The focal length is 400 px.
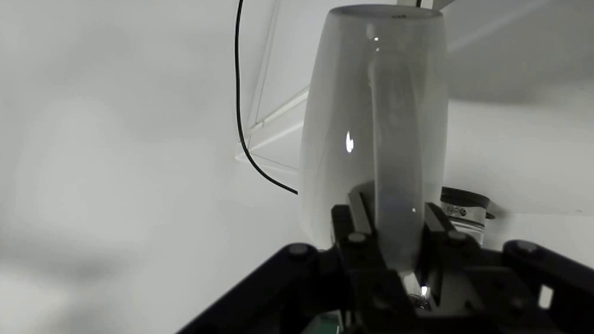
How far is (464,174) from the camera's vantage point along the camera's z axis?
1.870ft

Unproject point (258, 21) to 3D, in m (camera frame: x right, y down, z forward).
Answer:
(-0.084, -0.323, 0.894)

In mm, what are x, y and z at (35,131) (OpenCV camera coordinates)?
(-493, -66, 768)

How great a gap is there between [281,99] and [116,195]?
1.350ft

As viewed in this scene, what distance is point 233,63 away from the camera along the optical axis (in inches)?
34.90

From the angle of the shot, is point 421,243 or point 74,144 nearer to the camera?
point 421,243

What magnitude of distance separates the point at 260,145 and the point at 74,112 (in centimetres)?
38.8

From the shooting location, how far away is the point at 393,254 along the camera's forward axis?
137 mm

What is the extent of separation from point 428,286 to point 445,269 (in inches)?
0.83

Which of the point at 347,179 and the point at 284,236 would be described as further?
the point at 284,236

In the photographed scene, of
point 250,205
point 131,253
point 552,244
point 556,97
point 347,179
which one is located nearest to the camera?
point 347,179

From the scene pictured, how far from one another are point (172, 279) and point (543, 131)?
2.408ft

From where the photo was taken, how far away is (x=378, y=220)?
13.8cm

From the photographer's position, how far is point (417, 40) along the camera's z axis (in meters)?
0.152

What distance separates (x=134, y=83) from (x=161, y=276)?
0.399 metres

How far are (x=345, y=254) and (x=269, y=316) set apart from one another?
0.030 meters

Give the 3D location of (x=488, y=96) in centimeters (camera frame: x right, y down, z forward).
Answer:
(14.5, -5.3, 30.0)

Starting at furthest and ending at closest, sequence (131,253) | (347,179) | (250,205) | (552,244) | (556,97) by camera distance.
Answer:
(250,205)
(131,253)
(552,244)
(556,97)
(347,179)

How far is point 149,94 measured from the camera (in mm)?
832

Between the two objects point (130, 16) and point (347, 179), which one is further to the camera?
point (130, 16)

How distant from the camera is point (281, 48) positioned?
73.9 centimetres

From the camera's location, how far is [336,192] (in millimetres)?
176

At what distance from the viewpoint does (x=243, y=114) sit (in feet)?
2.867
